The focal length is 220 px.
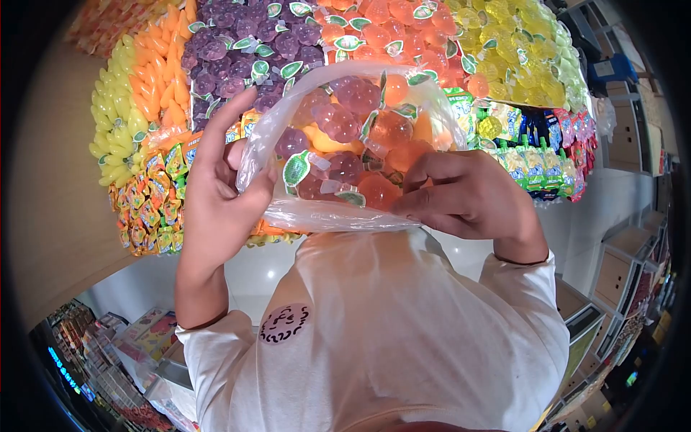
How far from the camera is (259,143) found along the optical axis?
16.6 cm

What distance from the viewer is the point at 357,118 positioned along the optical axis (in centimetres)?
22.1

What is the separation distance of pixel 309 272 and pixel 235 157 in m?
0.21

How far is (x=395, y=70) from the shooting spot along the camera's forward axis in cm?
22.1

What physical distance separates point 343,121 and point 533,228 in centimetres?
23.6

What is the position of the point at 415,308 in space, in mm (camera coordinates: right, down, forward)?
(69, 90, 208)

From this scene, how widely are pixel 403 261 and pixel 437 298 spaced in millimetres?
76

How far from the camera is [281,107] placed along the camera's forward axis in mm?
168

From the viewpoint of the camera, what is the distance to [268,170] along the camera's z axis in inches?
6.74

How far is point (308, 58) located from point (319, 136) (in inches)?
7.96

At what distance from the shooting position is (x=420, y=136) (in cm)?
27.0

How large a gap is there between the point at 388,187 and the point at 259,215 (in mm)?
123

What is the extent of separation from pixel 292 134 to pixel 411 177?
0.465 feet

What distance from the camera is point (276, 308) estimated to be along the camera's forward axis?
28.1cm

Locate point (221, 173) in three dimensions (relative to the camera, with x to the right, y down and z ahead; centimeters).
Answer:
(-9.8, -3.6, 14.9)

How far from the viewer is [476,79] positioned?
0.30 meters

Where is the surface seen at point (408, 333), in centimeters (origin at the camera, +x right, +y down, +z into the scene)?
(5.9, 10.8, 18.9)

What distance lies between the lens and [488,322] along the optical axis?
175 millimetres
